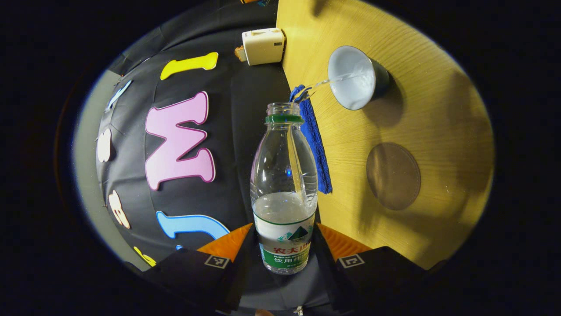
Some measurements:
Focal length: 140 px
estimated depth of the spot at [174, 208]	35 centimeters
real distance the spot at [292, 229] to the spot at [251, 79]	57 centimeters
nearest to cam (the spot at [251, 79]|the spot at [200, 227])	the spot at [200, 227]
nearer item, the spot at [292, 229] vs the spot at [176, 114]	the spot at [292, 229]
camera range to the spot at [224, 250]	8 centimeters
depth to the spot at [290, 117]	10 centimeters
